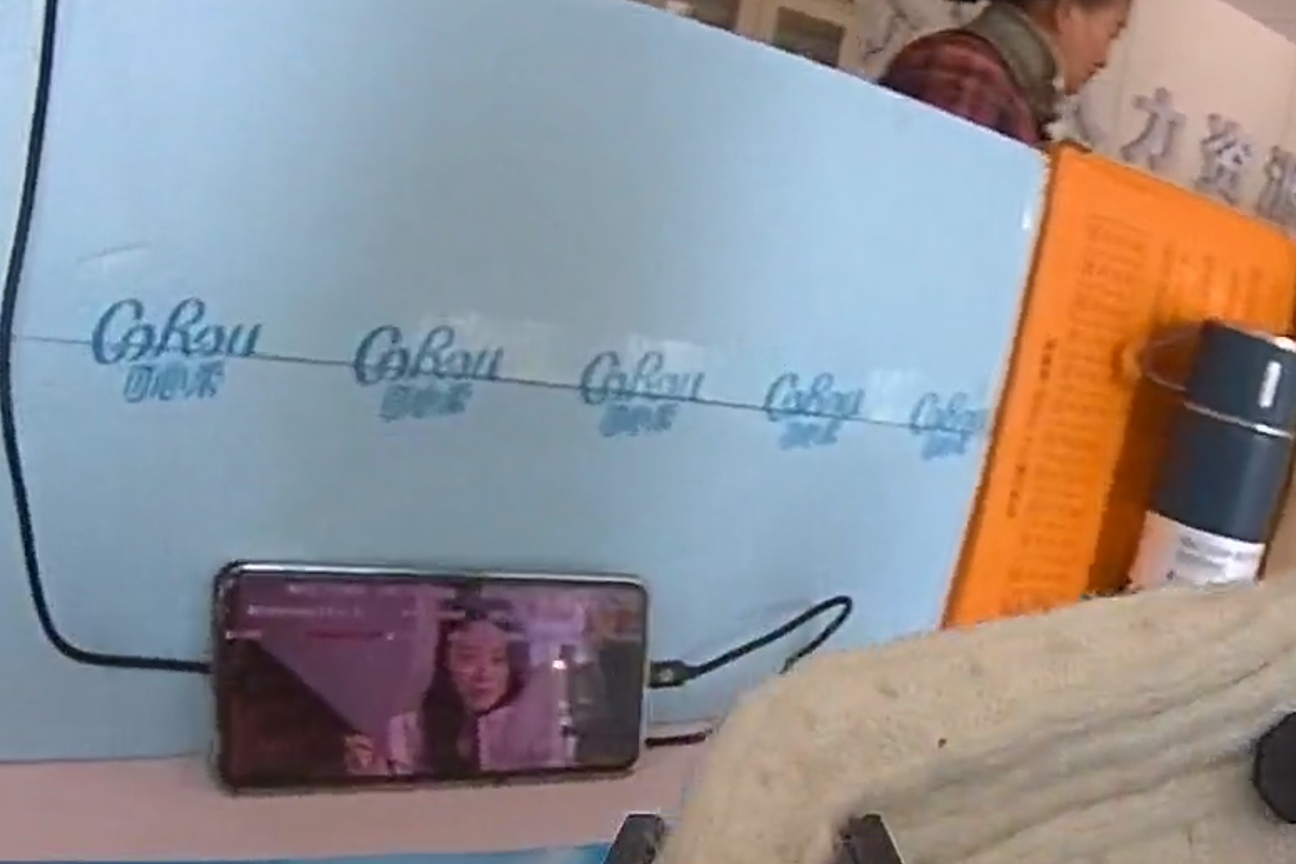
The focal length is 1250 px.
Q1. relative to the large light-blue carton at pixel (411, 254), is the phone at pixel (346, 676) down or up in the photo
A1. down

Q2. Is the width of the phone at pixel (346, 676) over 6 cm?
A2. Yes.

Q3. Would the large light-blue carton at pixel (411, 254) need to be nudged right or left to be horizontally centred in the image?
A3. right

